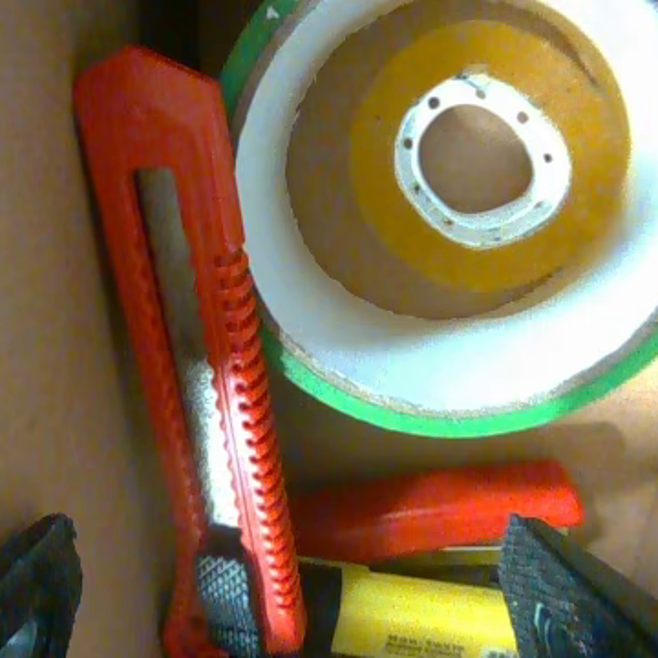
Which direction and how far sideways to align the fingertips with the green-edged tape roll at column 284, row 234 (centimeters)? Left by 0.3 cm.
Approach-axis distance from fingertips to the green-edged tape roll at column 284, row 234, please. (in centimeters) 6.1 cm.
